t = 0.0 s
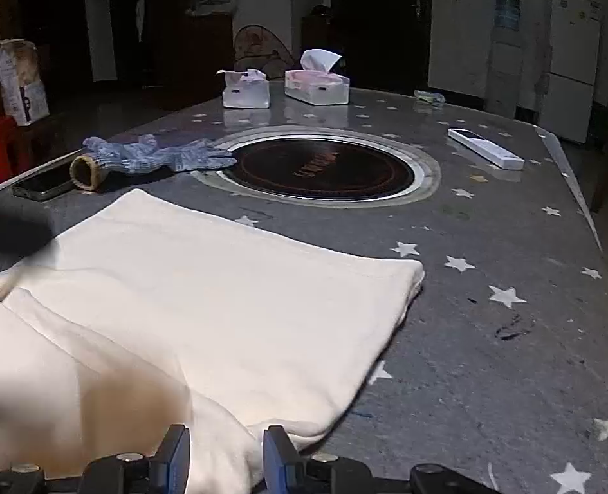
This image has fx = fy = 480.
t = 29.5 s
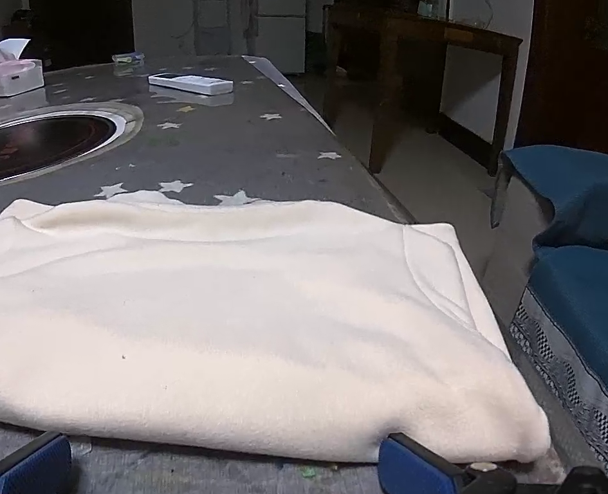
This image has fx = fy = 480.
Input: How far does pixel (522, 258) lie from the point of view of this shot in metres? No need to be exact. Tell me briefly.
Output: Pixel (522, 258) sits about 1.1 m away.
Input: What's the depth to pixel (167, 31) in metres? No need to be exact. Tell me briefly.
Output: Around 4.4 m.
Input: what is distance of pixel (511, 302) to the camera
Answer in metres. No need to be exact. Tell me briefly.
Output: Its depth is about 1.1 m.
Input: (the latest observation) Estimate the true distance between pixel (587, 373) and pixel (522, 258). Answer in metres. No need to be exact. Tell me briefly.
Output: I'd say 0.3 m.
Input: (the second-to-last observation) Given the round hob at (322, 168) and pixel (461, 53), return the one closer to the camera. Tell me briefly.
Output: The round hob at (322, 168) is nearer.
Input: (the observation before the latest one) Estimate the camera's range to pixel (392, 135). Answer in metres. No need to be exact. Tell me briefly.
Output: It's about 0.7 m away.
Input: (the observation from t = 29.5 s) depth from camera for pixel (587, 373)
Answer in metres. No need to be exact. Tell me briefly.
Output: 0.8 m, roughly.
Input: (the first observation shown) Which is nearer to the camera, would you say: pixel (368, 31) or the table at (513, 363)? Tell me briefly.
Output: Pretty sure it's the table at (513, 363).
